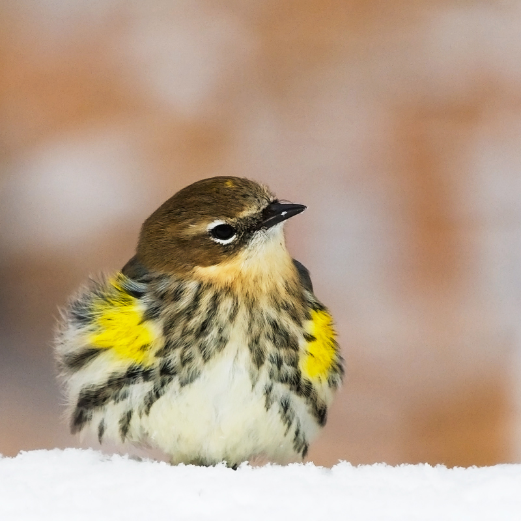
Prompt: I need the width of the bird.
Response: about 6.3 centimeters

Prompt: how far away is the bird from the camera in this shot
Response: about 25.1 centimeters

